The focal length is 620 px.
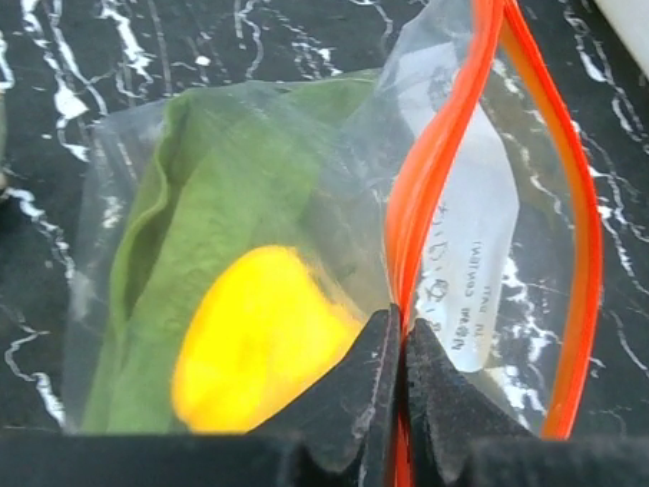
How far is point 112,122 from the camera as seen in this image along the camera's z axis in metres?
0.375

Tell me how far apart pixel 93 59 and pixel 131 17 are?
3.5cm

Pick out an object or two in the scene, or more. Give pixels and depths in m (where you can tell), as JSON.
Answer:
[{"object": "green leaf", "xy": [202, 204], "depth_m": 0.356}, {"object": "red-orange zipper", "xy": [444, 145]}]

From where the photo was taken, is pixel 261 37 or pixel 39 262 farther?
pixel 261 37

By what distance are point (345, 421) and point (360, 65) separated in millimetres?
353

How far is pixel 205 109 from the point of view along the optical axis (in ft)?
1.237

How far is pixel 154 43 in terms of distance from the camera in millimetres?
392

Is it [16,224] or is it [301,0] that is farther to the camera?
[301,0]

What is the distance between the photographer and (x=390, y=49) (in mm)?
414

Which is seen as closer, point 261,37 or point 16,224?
point 16,224

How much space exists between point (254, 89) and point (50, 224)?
5.42 inches

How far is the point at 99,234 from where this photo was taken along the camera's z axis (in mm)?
360

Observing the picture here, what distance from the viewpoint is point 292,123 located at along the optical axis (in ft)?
1.238

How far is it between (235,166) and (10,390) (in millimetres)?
163

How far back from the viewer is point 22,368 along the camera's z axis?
0.340 meters

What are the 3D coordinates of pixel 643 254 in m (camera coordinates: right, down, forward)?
(0.221, 0.007, 0.402)

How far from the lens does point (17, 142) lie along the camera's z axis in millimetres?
368

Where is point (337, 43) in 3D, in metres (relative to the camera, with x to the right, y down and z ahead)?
(0.010, -0.130, 0.409)
